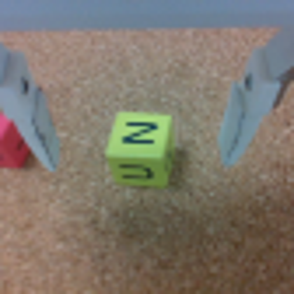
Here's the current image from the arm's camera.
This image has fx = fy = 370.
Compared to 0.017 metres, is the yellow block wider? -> yes
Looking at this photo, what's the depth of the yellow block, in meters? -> 0.209
